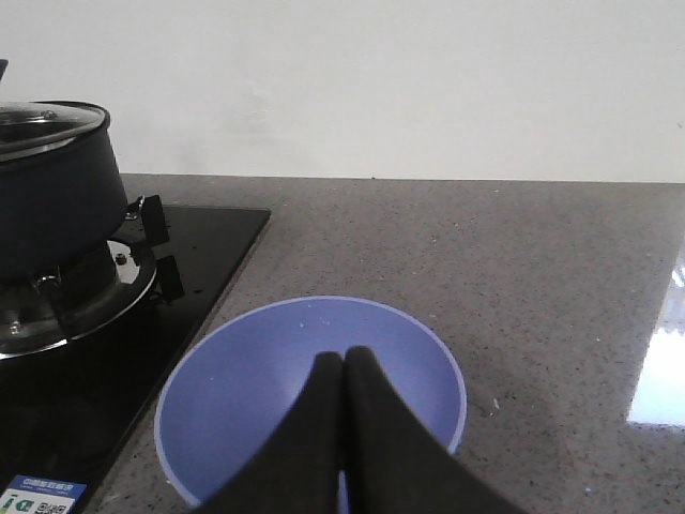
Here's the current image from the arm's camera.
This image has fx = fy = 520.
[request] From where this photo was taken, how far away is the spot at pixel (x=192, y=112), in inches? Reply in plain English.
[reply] Measured from the camera, the spot at pixel (x=192, y=112) is 25.8 inches away.
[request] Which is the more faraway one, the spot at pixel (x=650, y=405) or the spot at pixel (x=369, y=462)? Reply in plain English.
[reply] Depth comparison of the spot at pixel (x=650, y=405) and the spot at pixel (x=369, y=462): the farther is the spot at pixel (x=650, y=405).
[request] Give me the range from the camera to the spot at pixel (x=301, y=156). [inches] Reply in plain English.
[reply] The depth of the spot at pixel (x=301, y=156) is 25.9 inches.
